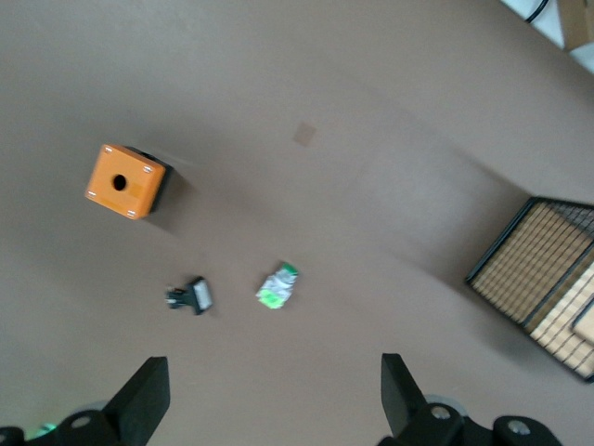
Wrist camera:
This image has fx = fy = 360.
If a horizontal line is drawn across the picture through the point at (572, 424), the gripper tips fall above it.
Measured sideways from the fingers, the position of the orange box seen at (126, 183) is 220 millimetres left.
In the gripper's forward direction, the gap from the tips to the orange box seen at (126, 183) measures 319 millimetres.
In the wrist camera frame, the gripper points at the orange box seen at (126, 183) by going up.
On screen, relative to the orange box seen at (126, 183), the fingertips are lower.
